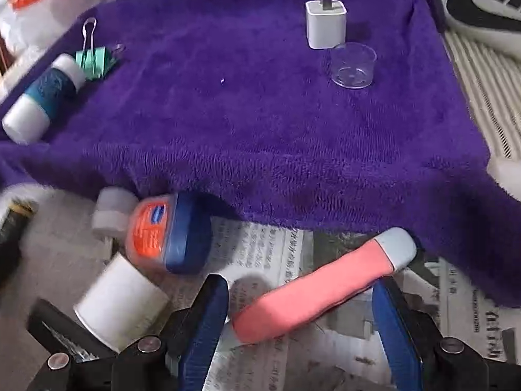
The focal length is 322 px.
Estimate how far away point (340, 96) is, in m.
0.180
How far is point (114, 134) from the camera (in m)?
0.179
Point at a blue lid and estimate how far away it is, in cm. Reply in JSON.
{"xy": [192, 234], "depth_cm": 12.3}
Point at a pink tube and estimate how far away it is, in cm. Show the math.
Location: (315, 289)
Opposite edges: (315, 270), (334, 306)
Size in the image = sqrt((334 - 315)^2 + (306 - 270)^2) = 41 px
Actual size ≈ 1.6 cm
Distance from the camera = focal length * actual size / size in the image = 322 * 1.6 / 41 = 12.6 cm
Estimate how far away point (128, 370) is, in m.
0.063
